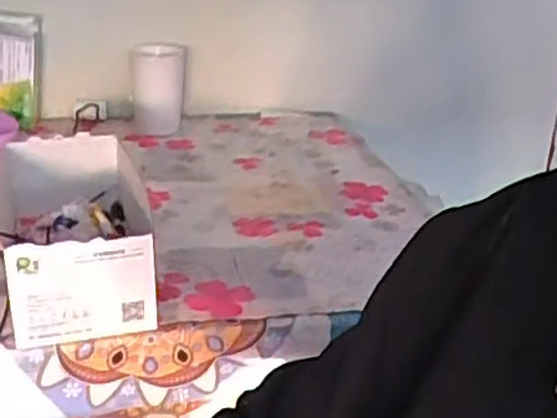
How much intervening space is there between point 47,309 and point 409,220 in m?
0.442

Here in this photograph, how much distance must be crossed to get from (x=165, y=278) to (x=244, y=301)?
8.9 cm

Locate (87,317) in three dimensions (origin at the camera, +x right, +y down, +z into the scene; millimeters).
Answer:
(-161, 92, 658)

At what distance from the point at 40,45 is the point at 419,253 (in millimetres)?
949

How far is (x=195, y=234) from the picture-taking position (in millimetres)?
843

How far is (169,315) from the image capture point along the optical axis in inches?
27.75

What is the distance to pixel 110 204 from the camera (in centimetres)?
87.8

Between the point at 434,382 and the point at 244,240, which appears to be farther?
the point at 244,240

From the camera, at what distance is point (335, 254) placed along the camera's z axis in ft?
2.719

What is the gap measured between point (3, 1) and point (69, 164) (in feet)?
0.924

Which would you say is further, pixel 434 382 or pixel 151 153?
pixel 151 153

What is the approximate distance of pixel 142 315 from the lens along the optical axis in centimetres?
67.3

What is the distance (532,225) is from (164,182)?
737 millimetres

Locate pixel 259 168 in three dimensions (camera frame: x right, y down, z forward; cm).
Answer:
(-2.5, -5.3, 103.4)

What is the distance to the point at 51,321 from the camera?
25.56 inches

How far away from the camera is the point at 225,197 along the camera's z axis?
36.26 inches

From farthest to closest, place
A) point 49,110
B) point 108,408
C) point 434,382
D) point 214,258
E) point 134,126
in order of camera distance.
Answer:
point 49,110 → point 134,126 → point 214,258 → point 108,408 → point 434,382

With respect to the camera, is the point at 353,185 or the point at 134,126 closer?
the point at 353,185

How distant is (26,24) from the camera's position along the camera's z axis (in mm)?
1051

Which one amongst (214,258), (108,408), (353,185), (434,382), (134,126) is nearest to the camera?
(434,382)

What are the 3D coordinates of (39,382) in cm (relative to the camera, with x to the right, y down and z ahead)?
(-20.7, 15.0, 67.4)

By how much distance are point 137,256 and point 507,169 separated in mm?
906

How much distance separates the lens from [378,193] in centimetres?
97.7
